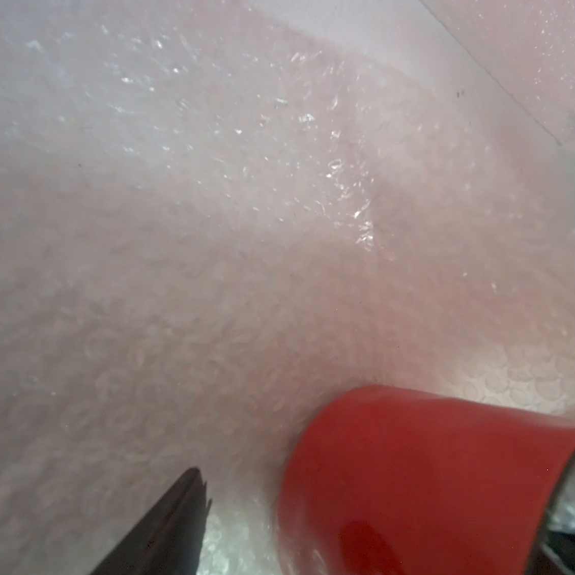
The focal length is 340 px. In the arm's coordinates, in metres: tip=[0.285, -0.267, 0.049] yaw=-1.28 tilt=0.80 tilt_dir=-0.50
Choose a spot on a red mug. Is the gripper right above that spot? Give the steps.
Red mug: pixel (414, 472)
Going straight down, the gripper lands at: (268, 452)
Gap right in the image ≈ 0.015 m
Gap up in the image ≈ 0.007 m, ignoring height (the point only appears below the landing spot because of the viewpoint)
Image right, in the arm's axes = (cos(yaw), sin(yaw)) = (cos(-1.28), sin(-1.28)) = (0.287, -0.958)
Image up, in the arm's axes = (-sin(yaw), cos(yaw)) = (0.958, 0.287)
Move = gap right · image right + gap up · image up = 0.015 · (0.287, -0.958) + 0.007 · (0.958, 0.287) = (0.011, -0.012) m
Target = tip + move = (0.285, -0.267) + (0.011, -0.012) = (0.296, -0.279) m
Length of the move = √(0.011² + (-0.012)²) = 0.016 m
Lined up (within 0.02 m)? 0.016 < 0.02, so yes
